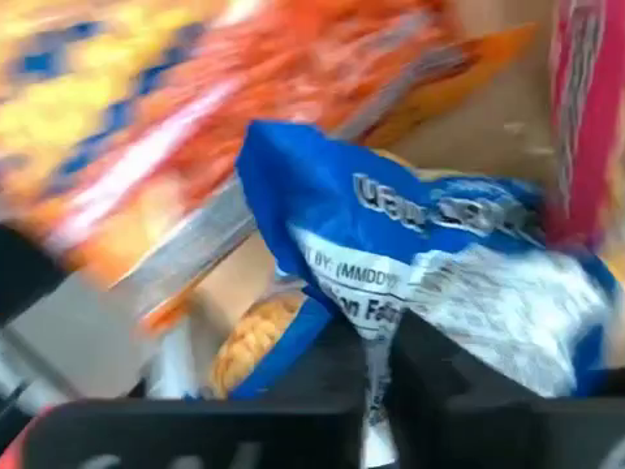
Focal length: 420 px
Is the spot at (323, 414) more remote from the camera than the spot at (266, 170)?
No.
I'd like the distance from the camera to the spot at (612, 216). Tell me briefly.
Around 11.8 cm.
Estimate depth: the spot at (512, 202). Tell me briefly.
I'd say 10.6 cm.
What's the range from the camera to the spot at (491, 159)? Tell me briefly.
Roughly 12.4 cm.
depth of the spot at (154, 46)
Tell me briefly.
About 9.9 cm from the camera.
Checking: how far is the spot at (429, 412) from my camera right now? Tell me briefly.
Its depth is about 6.2 cm.
